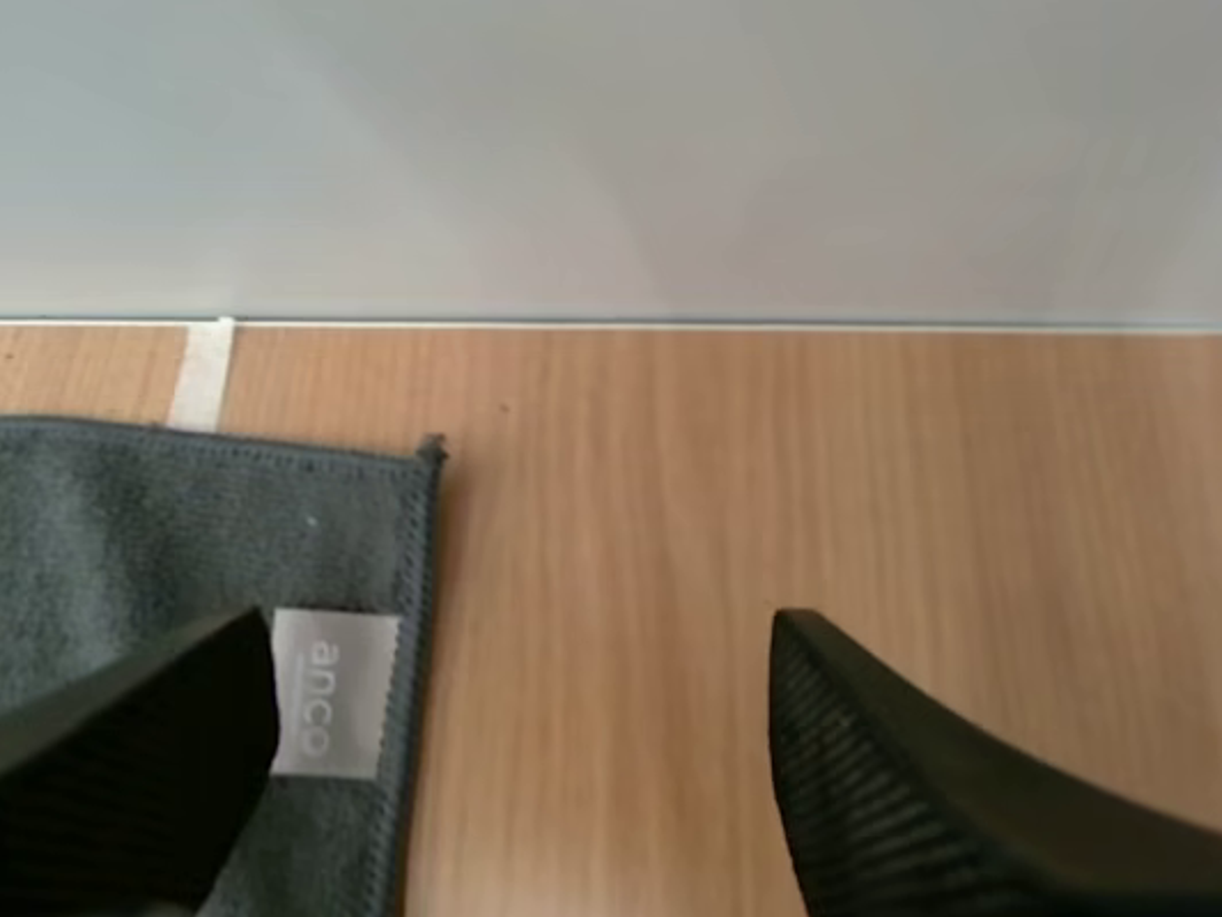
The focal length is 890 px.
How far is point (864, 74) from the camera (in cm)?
12.0
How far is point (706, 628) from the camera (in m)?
0.178
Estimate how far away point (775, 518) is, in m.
0.184
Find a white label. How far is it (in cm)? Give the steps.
Position in the image: (329, 690)
Endpoints: (328, 778), (337, 613)
Size in the image = √((337 - 328)² + (778 - 613)²) = 165 px
Physical size ≈ 3.2 cm
Distance from the camera = focal length · physical size / size in the image = 890 · 3.2 / 165 = 17.3 cm
